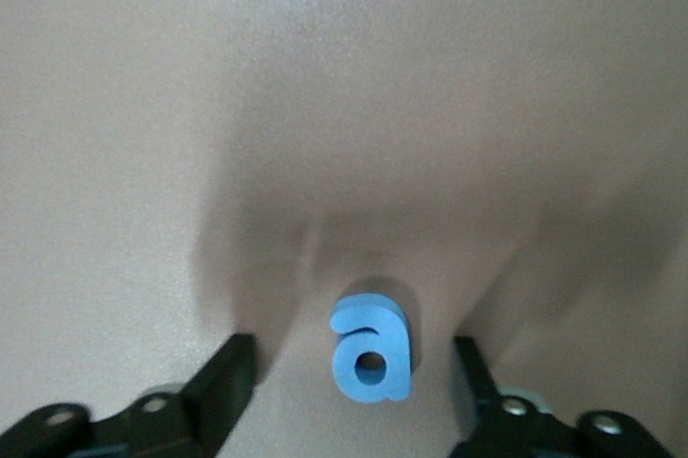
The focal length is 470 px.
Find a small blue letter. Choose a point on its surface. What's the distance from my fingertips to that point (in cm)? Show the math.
Where the fingertips would meet: pixel (351, 367), depth ~ 16.4 cm
Small blue letter: pixel (370, 362), depth ~ 14.6 cm
Ahead = object depth - fingertip depth = 14.6 - 16.4 = -1.8 cm
Right of the fingertips ~ 0.7 cm
Down from the fingertips ~ -0.8 cm
Straight-line distance = sqrt(ahead**2 + right**2 + down**2) = sqrt((-1.8)**2 + 0.7**2 + (-0.8)**2) = 2.1 cm
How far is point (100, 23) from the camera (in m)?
0.128
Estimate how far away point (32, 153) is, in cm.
13.6
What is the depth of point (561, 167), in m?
0.135
